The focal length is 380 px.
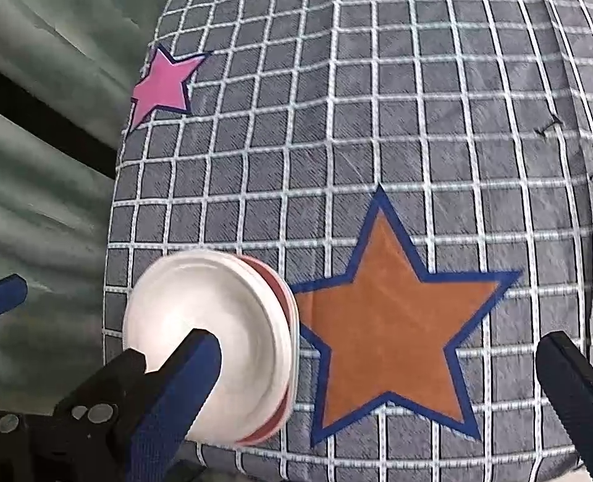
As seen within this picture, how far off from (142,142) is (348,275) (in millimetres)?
238

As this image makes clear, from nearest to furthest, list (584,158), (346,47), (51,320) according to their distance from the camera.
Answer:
(584,158)
(346,47)
(51,320)

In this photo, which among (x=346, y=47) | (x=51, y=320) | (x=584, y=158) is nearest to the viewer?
(x=584, y=158)

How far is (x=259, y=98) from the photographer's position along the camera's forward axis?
307mm

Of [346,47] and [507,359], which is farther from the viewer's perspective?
[346,47]

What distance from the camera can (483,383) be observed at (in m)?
0.22

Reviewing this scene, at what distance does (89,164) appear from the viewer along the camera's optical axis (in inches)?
23.13

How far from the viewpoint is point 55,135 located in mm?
513

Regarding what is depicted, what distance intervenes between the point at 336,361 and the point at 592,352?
0.18m

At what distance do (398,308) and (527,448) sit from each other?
143mm

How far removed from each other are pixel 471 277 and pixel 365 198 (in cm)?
9.3

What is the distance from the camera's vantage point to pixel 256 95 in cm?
30.8

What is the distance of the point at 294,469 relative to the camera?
249 mm

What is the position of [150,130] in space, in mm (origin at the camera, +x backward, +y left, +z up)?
(-345, 148, 105)

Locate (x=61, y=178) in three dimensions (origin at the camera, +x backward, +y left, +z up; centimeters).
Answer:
(-52.6, 38.8, 9.0)

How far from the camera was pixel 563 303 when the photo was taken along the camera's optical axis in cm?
21.1

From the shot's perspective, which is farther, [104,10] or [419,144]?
[104,10]

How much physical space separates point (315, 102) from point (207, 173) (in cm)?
10.6

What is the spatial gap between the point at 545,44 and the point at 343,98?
184 mm

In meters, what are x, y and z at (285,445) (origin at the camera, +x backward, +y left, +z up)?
(-0.260, 0.015, -0.155)

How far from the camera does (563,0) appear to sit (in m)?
0.23

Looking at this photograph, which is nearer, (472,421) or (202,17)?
(472,421)

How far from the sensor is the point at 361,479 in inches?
9.17
